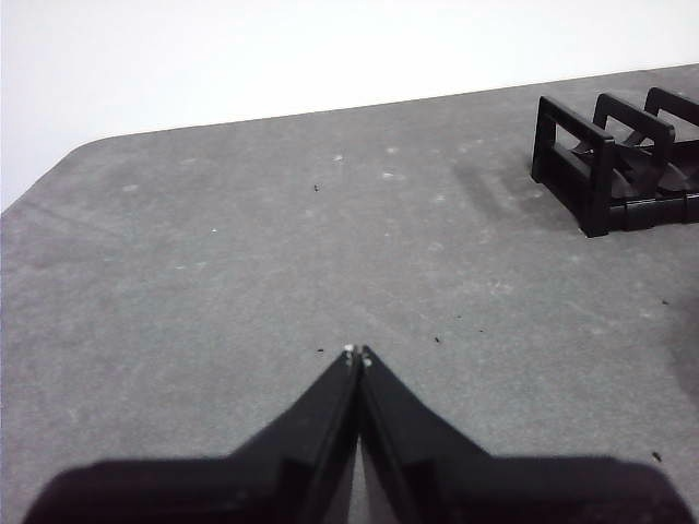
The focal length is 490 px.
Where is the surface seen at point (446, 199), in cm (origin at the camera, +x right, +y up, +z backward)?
(8.3, 5.9, -46.2)

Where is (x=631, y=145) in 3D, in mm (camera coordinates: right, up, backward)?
(254, 108, -461)

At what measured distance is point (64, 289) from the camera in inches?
15.42

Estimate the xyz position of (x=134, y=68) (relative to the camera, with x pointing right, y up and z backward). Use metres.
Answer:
(-0.311, 0.272, -0.696)

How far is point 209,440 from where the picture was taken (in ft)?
0.847

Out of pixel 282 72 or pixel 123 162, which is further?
pixel 282 72

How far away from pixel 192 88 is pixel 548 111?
506mm

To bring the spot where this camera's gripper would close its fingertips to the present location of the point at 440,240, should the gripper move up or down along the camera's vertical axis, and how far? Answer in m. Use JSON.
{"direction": "up", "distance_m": 0.045}

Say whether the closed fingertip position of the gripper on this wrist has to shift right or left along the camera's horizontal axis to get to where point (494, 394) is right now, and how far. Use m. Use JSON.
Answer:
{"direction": "right", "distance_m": 0.073}

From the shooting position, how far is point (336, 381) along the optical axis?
107 mm

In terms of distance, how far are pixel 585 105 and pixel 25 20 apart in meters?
0.742

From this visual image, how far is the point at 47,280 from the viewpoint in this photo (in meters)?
0.408

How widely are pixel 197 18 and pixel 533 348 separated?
0.626m

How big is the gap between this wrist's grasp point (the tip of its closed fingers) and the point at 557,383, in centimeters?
17.6

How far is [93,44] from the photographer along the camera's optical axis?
675 mm

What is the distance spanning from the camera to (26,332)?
1.150 feet

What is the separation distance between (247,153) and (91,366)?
0.369 meters

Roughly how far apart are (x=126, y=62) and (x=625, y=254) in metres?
0.669

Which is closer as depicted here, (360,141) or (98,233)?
(98,233)

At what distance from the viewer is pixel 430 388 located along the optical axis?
0.273 meters

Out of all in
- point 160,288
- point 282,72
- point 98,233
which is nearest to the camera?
point 160,288

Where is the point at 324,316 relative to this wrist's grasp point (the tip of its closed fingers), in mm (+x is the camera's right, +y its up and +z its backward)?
(-22, -9, -200)

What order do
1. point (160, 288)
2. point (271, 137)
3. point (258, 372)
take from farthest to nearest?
point (271, 137)
point (160, 288)
point (258, 372)

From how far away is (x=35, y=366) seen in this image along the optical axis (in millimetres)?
319

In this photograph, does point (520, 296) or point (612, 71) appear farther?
point (612, 71)

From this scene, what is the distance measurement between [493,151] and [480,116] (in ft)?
0.415

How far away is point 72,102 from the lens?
71.0 cm
